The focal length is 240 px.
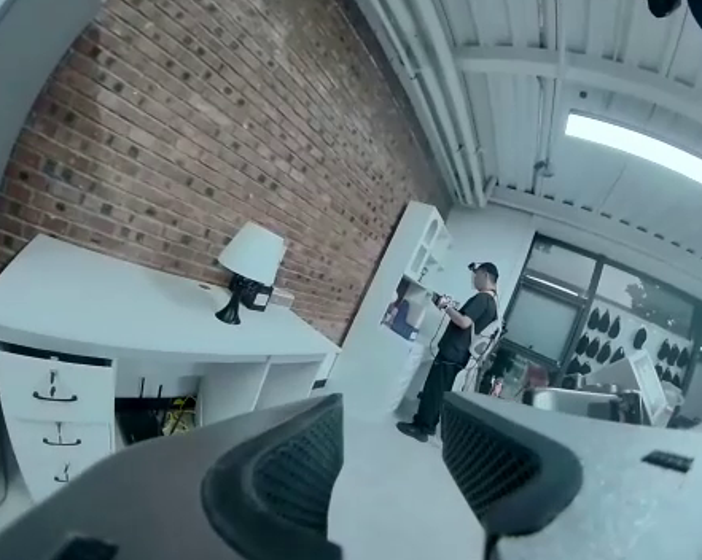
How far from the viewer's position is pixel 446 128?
65.42 inches

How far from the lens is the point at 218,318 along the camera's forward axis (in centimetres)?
83.5

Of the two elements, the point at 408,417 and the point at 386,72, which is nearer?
the point at 386,72

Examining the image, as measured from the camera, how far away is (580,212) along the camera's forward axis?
6.432ft

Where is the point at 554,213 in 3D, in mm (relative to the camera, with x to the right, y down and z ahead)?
(2346, -788, 2132)

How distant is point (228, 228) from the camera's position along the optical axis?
1107 mm

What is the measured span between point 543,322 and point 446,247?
1.529 metres

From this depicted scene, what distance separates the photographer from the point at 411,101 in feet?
5.328

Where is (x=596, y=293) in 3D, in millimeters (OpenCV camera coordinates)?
(2893, 175, 1973)

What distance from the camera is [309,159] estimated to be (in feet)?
4.165

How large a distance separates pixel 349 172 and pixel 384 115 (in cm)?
52.7

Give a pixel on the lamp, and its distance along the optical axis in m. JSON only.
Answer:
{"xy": [249, 268], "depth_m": 0.769}

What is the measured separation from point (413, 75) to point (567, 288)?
9.252ft

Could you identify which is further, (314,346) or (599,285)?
(599,285)

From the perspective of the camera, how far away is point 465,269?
8.755ft

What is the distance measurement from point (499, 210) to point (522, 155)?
84.3 cm

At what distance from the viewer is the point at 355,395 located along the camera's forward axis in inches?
76.48

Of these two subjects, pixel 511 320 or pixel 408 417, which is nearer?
pixel 408 417
